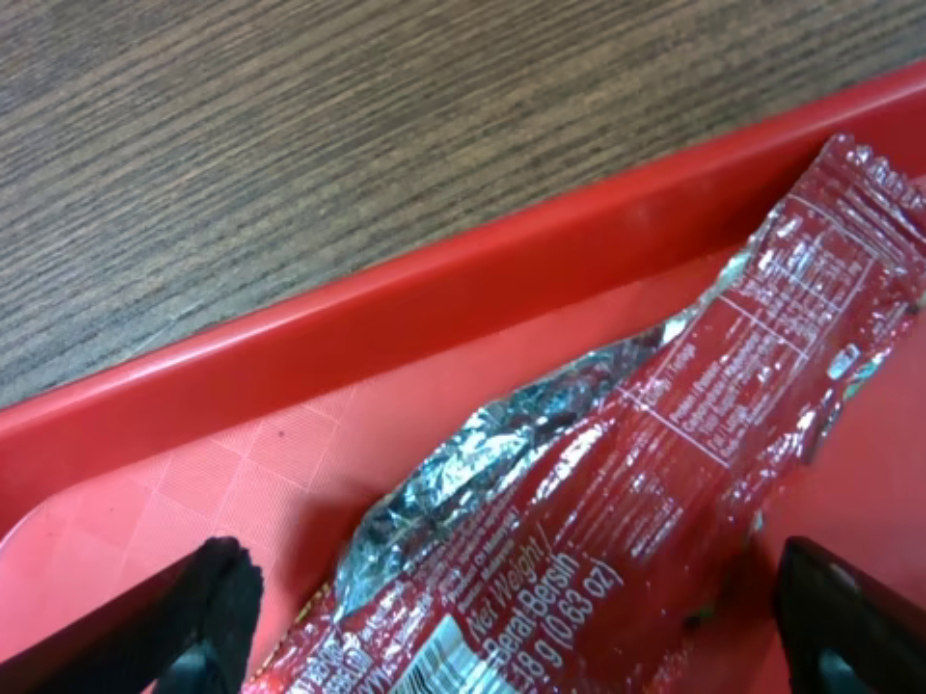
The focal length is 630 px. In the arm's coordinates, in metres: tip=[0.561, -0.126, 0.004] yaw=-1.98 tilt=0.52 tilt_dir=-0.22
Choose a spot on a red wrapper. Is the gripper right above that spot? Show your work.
Red wrapper: pixel (546, 604)
Going straight down, the gripper lands at: (511, 569)
Offset right in the picture ≈ 0.005 m
Offset up in the picture ≈ -0.003 m
Picture right, in the arm's axes = (cos(yaw), sin(yaw)) = (cos(-1.98), sin(-1.98)) = (-0.398, -0.917)
Picture up, in the arm's axes = (-sin(yaw), cos(yaw)) = (0.917, -0.398)
Move = offset right × picture right + offset up × picture up = 0.005 × (-0.398, -0.917) + (-0.003) × (0.917, -0.398) = (-0.005, -0.003) m
Target = tip + move = (0.561, -0.126) + (-0.005, -0.003) = (0.556, -0.129) m
Length of the move = √((-0.005)² + (-0.003)²) = 0.006 m
Lined up (within 0.02 m)? 0.006 < 0.02, so yes
